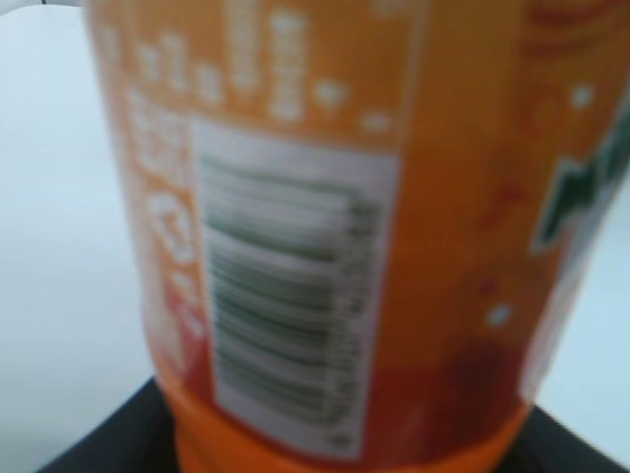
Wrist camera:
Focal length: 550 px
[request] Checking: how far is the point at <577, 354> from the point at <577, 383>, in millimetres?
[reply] 15 mm.
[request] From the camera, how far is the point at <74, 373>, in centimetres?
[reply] 21.7 cm.
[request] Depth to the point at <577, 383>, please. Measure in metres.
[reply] 0.216 m.
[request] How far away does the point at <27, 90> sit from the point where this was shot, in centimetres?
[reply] 38.9 cm.
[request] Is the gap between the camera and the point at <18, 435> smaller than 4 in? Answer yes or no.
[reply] No.
